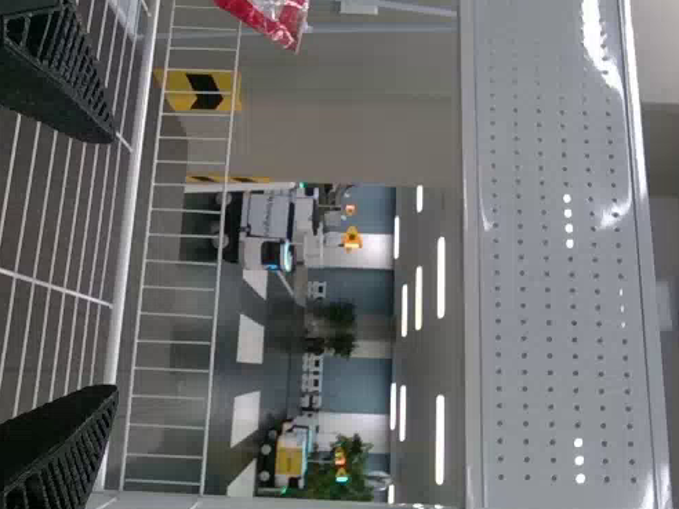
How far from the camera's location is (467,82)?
0.59 metres

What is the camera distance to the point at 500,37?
0.60m

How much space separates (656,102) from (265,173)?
1459 millimetres

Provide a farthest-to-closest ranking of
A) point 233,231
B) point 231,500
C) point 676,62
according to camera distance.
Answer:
point 233,231
point 676,62
point 231,500

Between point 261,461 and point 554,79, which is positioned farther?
point 261,461

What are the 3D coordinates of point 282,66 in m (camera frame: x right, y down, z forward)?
(-0.181, -0.592, 1.711)

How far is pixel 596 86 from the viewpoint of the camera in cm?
59.3

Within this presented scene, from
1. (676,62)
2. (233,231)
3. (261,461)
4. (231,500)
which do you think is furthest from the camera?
(261,461)

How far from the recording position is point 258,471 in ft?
25.57

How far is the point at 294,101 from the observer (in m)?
1.71

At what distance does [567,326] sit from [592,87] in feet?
0.86

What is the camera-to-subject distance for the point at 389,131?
1.90 metres

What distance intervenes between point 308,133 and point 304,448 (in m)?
6.83

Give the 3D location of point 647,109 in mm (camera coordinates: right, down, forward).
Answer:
(950, -448, 1694)

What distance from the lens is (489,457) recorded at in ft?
1.66

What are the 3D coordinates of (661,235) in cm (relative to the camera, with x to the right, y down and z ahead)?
(147.1, -8.8, 250.8)

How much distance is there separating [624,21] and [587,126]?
0.453ft

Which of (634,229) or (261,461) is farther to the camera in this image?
(261,461)

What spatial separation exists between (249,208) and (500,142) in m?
4.18

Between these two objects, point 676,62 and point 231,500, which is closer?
point 231,500

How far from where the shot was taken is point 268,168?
2301 mm

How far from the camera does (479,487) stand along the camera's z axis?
1.640 feet

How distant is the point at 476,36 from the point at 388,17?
1.26 m
